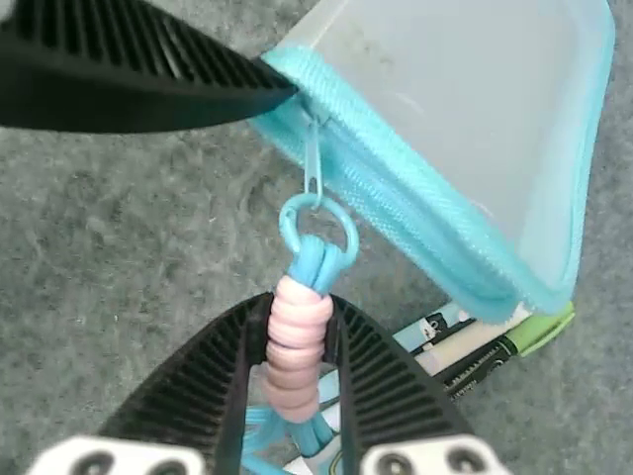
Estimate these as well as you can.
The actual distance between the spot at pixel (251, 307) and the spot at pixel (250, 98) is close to 5.9 cm.
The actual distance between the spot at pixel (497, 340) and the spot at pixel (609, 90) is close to 15.8 cm.
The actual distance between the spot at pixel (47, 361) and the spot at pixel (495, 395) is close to 21.6 cm.
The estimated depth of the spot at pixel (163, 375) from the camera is 9.3 cm.
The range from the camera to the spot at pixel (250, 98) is 9.7 cm.
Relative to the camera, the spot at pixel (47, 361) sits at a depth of 19.5 cm.
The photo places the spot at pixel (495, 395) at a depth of 23.6 cm.
